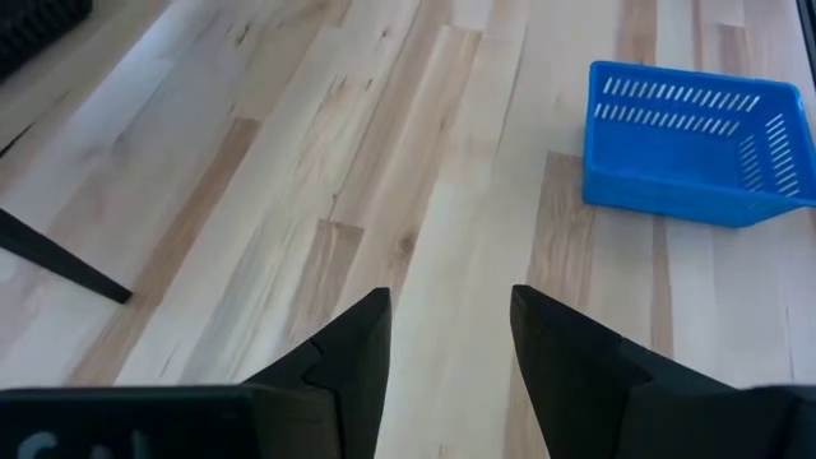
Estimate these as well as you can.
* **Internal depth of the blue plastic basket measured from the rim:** 0.055 m
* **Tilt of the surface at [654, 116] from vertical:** 7°
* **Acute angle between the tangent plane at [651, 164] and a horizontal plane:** 1°
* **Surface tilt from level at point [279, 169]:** 0°
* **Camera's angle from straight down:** 28°
